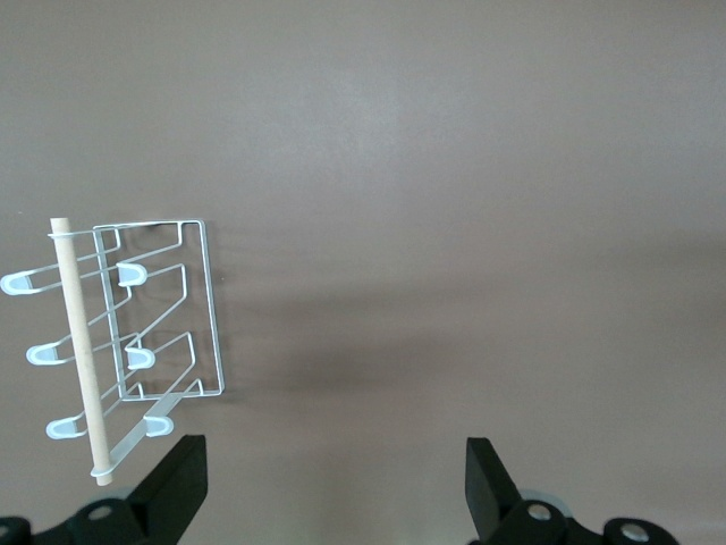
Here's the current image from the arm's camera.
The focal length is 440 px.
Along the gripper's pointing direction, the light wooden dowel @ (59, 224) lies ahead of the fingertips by 210 mm.
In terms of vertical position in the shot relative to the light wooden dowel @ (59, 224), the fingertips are further down.
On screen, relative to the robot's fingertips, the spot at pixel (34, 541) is lower.
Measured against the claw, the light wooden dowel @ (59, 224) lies left.
